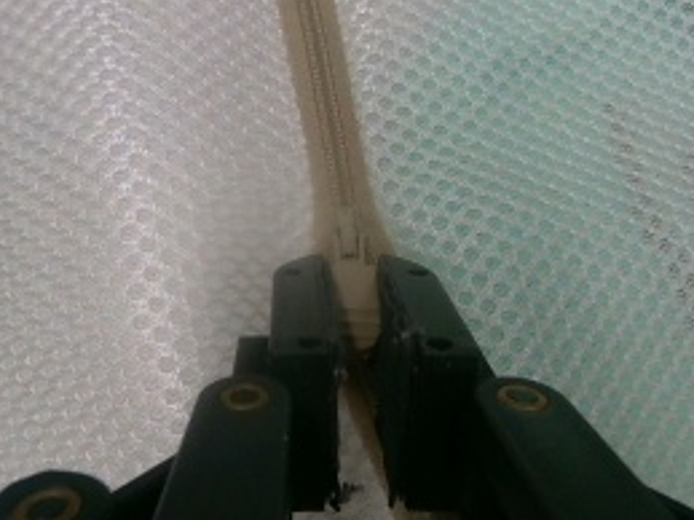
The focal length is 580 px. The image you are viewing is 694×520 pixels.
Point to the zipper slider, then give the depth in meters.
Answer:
(349,247), 0.106 meters

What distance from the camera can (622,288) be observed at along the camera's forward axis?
13.6cm

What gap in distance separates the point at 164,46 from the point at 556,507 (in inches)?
5.02

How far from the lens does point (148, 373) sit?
115mm

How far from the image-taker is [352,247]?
106mm

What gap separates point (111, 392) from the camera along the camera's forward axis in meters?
0.112

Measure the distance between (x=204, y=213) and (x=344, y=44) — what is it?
48 mm

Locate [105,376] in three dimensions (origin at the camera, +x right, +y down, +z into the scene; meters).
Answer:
(-0.051, 0.025, 0.118)

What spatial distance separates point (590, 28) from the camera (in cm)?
14.9

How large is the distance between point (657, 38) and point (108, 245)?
0.458 feet

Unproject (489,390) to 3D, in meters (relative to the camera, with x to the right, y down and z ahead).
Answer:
(0.017, 0.016, 0.072)

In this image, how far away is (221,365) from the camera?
10.8 cm

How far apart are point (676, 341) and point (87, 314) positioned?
0.426ft

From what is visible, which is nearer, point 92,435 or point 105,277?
point 92,435

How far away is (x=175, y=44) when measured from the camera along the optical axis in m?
0.138

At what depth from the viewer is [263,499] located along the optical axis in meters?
0.053

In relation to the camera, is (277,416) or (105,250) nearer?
(277,416)

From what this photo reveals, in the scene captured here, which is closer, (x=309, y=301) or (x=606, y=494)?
(x=606, y=494)
